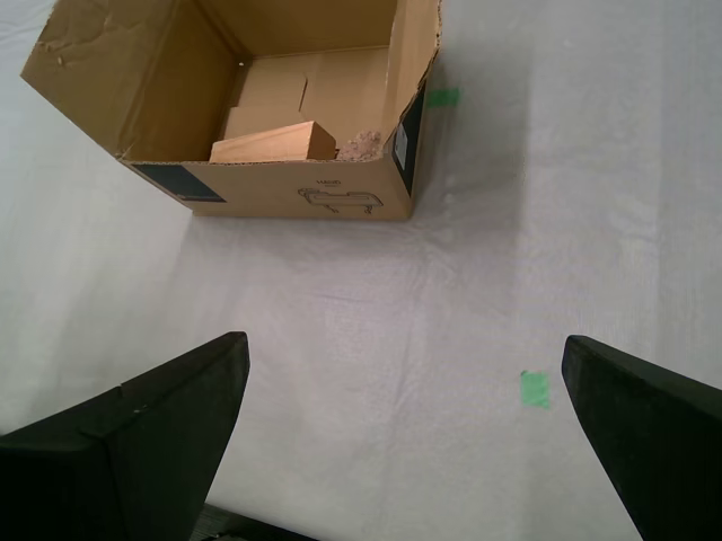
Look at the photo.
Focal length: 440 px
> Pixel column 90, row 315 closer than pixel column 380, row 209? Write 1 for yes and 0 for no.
0
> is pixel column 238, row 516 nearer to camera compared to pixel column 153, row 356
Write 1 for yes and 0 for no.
1
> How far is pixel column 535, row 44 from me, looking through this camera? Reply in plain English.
The camera sees pixel column 535, row 44 at a depth of 383 mm.
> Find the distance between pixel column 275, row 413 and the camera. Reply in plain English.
Pixel column 275, row 413 appears at a camera distance of 343 mm.
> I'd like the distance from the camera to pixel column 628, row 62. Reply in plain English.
Pixel column 628, row 62 has a depth from the camera of 359 mm.
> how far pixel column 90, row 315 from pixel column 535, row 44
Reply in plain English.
The vector from pixel column 90, row 315 to pixel column 535, row 44 has a length of 484 mm.
